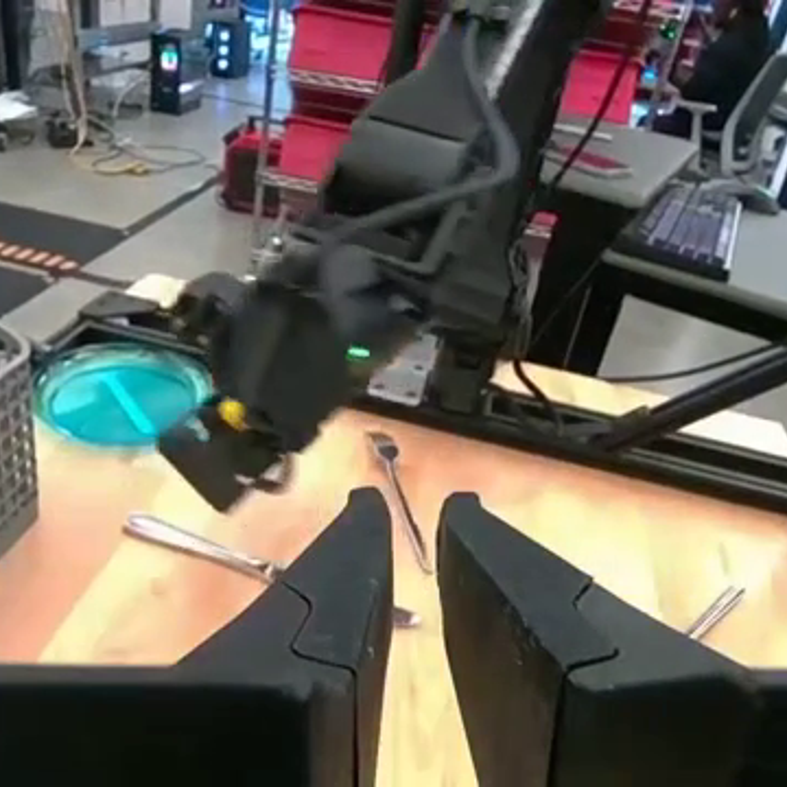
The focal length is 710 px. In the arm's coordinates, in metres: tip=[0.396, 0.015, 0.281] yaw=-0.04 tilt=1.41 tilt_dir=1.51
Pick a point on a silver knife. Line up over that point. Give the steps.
Silver knife: pixel (145, 525)
Going straight down, the gripper lands: below the picture
Gap right in the picture ≈ -0.125 m
Gap up in the picture ≈ 0.303 m
Picture right, in the arm's axes = (cos(yaw), sin(yaw)) = (cos(-0.04), sin(-0.04)) = (0.999, -0.040)
Picture up, in the arm's axes = (-sin(yaw), cos(yaw)) = (0.040, 0.999)
Move = gap right × picture right + gap up × picture up = -0.125 × (0.999, -0.040) + 0.303 × (0.040, 0.999) = (-0.113, 0.308) m
New position = tip + move = (0.396, 0.015) + (-0.113, 0.308) = (0.283, 0.323) m
Length of the move = √((-0.113)² + 0.308²) = 0.328 m
Lined up to begin with (within 0.02 m)? 0.328 ≥ 0.02, so no
